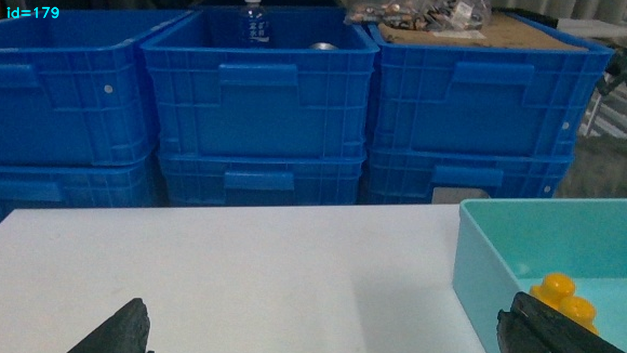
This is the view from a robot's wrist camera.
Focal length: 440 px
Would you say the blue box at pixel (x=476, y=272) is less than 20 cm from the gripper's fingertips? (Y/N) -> N
